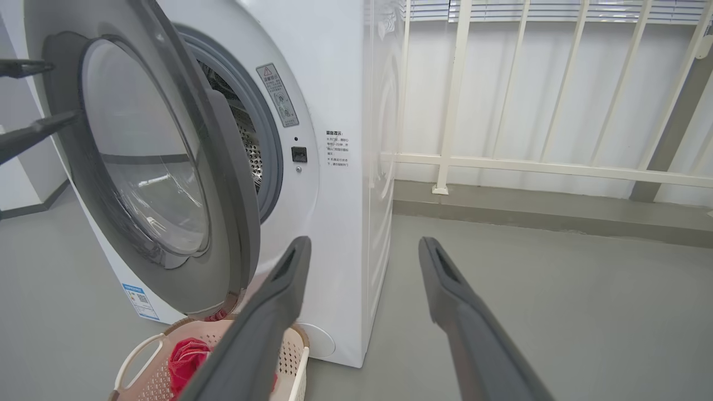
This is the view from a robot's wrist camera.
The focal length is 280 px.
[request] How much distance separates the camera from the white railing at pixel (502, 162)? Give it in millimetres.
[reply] 1078 millimetres
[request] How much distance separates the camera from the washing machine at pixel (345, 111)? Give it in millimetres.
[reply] 324 millimetres
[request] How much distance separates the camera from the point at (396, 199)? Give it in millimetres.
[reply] 1058 millimetres
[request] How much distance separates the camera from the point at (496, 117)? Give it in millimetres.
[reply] 1079 millimetres
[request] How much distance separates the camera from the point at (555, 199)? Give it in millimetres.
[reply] 1162 millimetres
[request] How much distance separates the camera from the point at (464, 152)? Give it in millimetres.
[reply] 1162 millimetres
